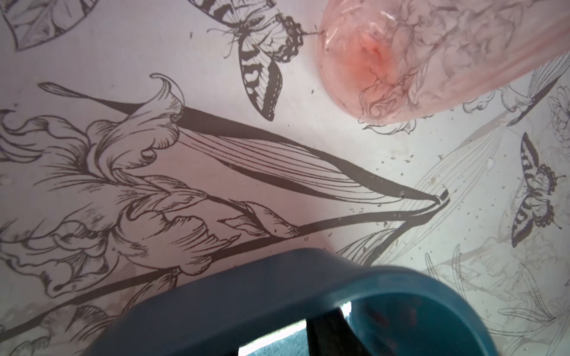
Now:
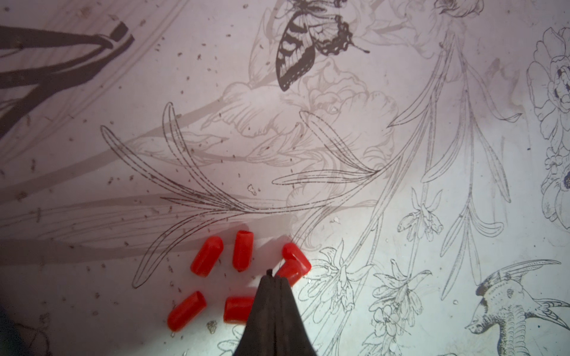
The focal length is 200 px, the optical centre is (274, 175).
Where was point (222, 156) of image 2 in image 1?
[476, 286]
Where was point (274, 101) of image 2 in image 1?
[507, 254]
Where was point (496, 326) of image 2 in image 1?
out of view
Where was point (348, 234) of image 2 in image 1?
out of view
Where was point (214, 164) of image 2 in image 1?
[472, 291]
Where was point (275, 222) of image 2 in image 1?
[494, 342]
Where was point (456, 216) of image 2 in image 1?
out of view
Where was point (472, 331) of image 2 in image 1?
out of view
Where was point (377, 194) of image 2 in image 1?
out of view
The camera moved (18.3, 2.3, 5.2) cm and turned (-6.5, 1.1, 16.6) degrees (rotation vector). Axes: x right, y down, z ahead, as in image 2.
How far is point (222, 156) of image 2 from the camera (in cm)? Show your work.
In image 1: (476, 286)
Lens distortion: small, but non-square pixels can throw off triangulation
Estimated depth ≈ 10.1 cm
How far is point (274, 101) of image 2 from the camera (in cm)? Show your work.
In image 1: (507, 254)
Lens distortion: small
Corrected for the turn = (507, 254) rotated by (6.5, -1.1, -16.6) degrees = (503, 162)
Disparity in x = 503 − 274 = 229 px
Pixels from centre = 503 − 274 = 229 px
Depth = (focal length × move right − pixels from centre × move ahead) / disparity = (200 × 18.3 − 229 × 5.2) / 229 = (3660 − 1190.8) / 229 = 2469.2 / 229 = 10.8 cm
